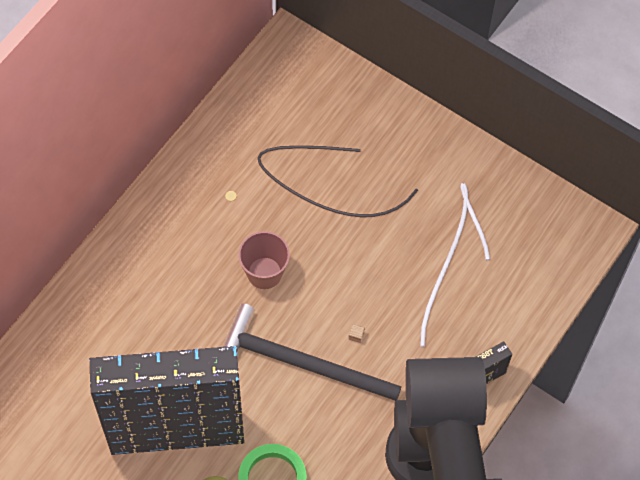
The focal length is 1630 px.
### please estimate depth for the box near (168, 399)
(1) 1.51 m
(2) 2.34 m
(2)

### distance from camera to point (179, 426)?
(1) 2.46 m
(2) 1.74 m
(1)

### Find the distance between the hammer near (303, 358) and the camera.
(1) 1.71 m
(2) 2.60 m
(2)

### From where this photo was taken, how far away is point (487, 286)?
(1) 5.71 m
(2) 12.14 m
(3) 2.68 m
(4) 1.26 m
(3)

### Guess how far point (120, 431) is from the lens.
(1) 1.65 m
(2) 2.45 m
(2)

